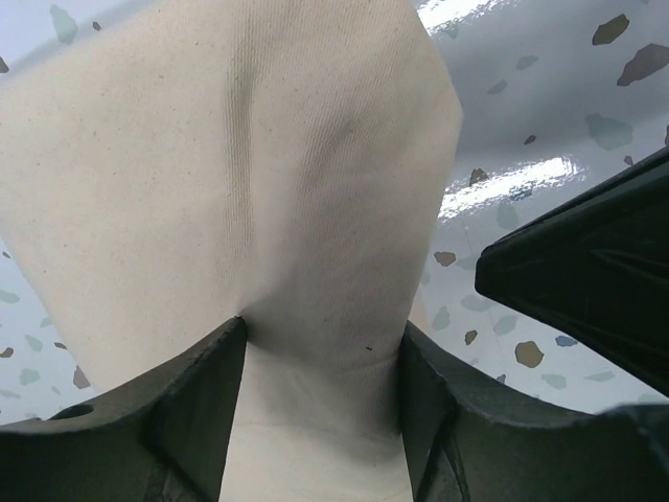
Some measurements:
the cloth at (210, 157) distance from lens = 124 mm.
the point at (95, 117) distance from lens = 130 mm.
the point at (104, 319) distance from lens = 170 mm.
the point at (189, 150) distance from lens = 126 mm.
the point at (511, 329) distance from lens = 224 mm.
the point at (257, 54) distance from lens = 104 mm.
